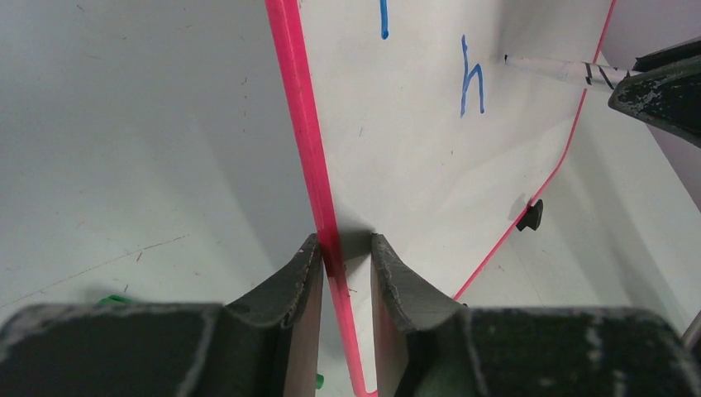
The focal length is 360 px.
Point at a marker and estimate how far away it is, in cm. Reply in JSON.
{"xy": [594, 76], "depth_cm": 14.9}
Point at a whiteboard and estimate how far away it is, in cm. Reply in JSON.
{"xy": [431, 145], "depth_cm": 16.1}
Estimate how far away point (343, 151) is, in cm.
11.8
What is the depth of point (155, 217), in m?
0.23
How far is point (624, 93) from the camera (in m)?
0.14
